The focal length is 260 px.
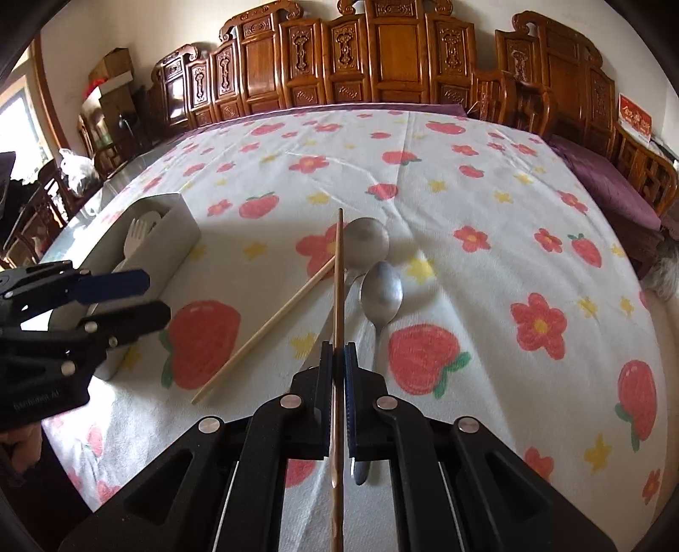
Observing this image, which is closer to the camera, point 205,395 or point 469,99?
point 205,395

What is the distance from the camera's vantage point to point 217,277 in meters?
0.220

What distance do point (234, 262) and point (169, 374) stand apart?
11.7 centimetres

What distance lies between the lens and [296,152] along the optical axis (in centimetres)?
37.1

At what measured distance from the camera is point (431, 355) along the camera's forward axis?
15.3cm

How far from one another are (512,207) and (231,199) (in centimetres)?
34.2

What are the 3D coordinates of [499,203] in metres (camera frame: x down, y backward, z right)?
(-0.093, -0.241, 0.180)

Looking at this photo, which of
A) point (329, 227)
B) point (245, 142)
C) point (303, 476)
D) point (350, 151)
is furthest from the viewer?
point (245, 142)

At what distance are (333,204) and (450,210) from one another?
0.399ft

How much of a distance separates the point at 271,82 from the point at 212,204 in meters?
1.185

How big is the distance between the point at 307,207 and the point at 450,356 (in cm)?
20.1

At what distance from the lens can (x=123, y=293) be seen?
0.419 ft

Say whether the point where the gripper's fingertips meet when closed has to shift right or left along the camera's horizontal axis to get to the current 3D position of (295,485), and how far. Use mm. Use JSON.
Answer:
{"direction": "left", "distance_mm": 25}

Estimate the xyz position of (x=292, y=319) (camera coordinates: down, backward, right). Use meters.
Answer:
(0.024, -0.182, -0.032)

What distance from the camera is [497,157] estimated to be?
0.316m

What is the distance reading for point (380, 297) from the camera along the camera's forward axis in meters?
0.174

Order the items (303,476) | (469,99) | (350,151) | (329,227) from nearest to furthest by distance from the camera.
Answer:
(303,476)
(329,227)
(350,151)
(469,99)

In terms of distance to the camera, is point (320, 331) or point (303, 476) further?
point (320, 331)

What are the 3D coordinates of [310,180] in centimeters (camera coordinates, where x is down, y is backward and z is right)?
(-13.1, -30.4, -3.4)

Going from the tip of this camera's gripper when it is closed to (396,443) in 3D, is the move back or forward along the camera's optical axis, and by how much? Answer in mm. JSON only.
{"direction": "back", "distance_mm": 67}

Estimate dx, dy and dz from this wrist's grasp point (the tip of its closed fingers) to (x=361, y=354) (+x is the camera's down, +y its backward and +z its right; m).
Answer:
(0.006, -0.031, 0.014)

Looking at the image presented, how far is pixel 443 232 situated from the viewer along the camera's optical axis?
220mm

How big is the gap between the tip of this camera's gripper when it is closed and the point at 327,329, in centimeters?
4.7

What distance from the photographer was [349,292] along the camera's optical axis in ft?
0.626

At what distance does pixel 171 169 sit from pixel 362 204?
487 mm

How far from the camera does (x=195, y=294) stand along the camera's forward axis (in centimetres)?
21.0

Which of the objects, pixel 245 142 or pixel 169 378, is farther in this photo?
pixel 245 142
